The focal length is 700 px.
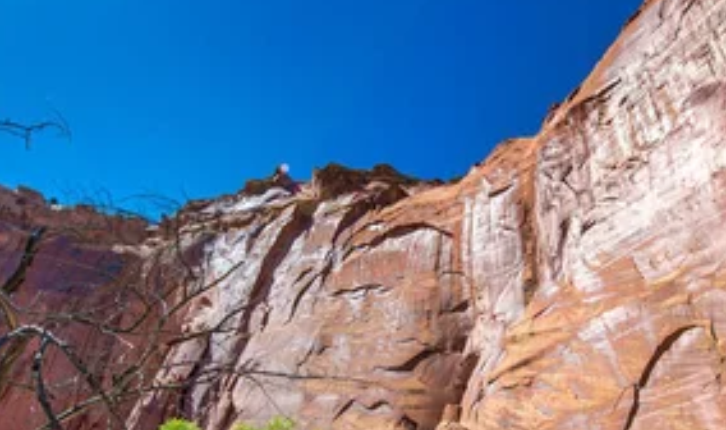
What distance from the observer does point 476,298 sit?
23.8m

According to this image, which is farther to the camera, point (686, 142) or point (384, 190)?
point (384, 190)

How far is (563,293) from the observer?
19.2 metres

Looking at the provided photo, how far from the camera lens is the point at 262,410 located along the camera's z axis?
2495 cm

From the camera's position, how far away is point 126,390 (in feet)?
8.46

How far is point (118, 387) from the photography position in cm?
258

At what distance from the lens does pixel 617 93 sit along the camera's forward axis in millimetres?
22696

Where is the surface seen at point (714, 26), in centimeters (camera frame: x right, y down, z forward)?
(1021, -539, 1995)

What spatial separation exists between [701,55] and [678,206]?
529 cm

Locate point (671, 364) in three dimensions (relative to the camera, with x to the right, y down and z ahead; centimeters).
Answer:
(689, 332, 1469)

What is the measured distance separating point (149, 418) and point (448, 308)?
14.1 m

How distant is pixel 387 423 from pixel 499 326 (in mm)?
4661

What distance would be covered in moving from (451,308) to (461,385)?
3163 mm

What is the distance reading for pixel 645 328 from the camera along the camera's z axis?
15733 millimetres

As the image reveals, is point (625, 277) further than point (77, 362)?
Yes

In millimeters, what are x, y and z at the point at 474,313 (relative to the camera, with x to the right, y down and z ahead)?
(3882, 3413, 23610)

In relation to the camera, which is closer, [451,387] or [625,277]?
[625,277]

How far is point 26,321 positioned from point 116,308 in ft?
1.19

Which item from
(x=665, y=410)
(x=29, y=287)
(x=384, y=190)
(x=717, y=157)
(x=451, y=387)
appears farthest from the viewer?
(x=29, y=287)

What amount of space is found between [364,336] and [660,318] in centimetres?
1151

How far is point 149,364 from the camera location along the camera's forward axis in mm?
2918

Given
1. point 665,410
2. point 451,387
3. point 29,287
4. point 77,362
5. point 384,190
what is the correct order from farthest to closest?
point 29,287
point 384,190
point 451,387
point 665,410
point 77,362

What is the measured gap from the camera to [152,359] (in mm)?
2885
